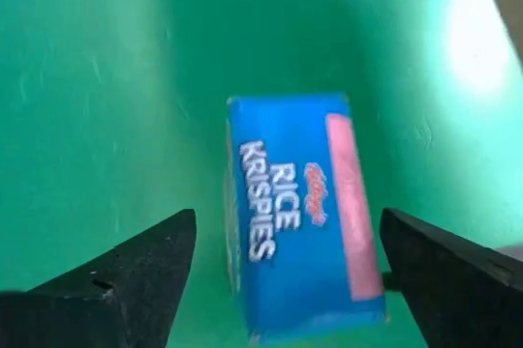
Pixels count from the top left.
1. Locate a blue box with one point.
(297,204)
